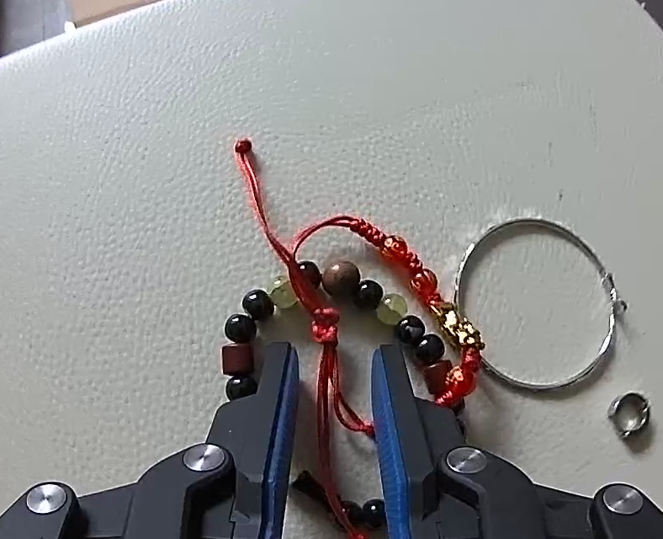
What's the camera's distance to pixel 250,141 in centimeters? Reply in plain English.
It's 15.0 cm away.
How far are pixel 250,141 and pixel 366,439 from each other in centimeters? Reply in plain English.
Roughly 9.1 cm in a straight line.
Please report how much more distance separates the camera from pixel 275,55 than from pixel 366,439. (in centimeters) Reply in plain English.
Something like 3.7 cm.
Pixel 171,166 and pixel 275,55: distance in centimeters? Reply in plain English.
Around 5.3 cm, point to point.
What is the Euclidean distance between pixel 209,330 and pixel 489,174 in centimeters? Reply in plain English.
Best guess: 9.4 cm.
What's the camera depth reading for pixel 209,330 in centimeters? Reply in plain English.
Depth: 13.2 cm.
